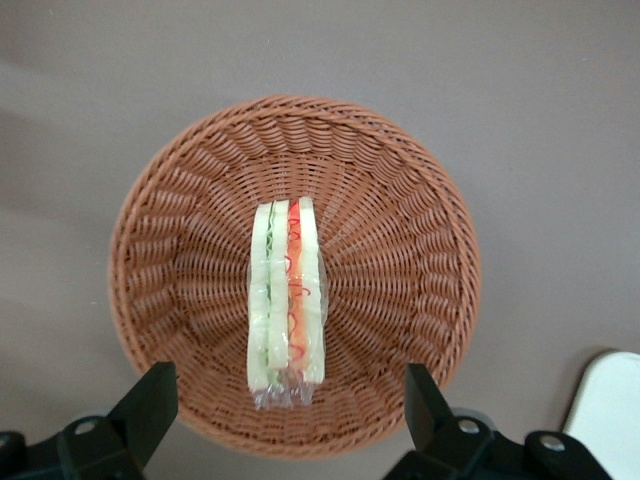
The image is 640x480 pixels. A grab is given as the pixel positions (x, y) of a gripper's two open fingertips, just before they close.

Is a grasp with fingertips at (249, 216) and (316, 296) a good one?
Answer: No

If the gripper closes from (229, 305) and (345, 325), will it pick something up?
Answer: Yes

